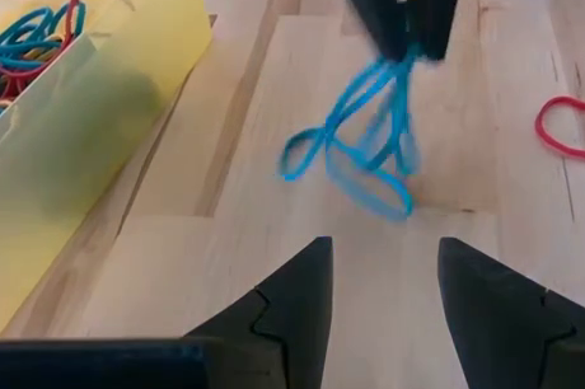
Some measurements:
Along the approach direction, how far is the translucent yellow bin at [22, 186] past the fingertips in m? 0.054
Tell me the sideways distance I'd have to cover to line up with the translucent yellow bin. Give it in m. Use signs: + is right. -0.139
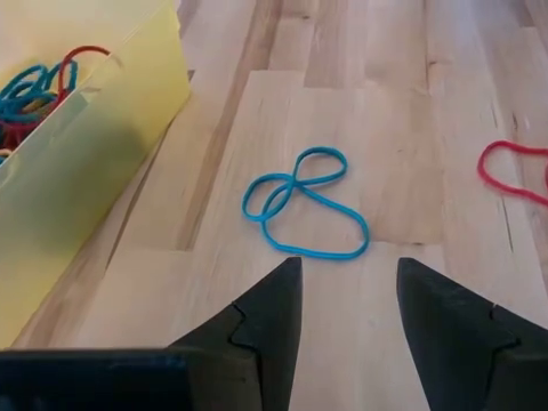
Along the approach direction, how far is the translucent yellow bin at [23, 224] past the fingertips in m? 0.054
Tell me the sideways distance I'd have to cover to line up with the translucent yellow bin. Give it in m. Positive means right. -0.141
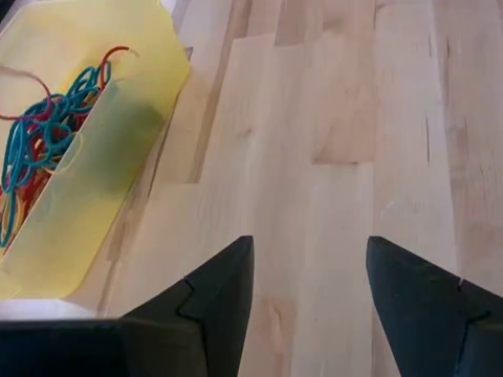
Along the approach direction, how far is the translucent yellow bin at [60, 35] past the fingertips in m? 0.299
Tell me the sideways distance I'd have to cover to line up with the translucent yellow bin. Give it in m. Count right as positive. -0.248
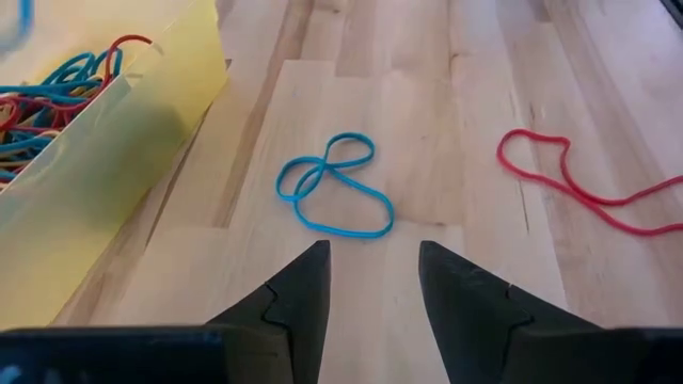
Along the approach direction, how far is the translucent yellow bin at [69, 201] past the fingertips in m? 0.054
Tell me the sideways distance I'd have to cover to line up with the translucent yellow bin. Give it in m. Count right as positive. -0.140
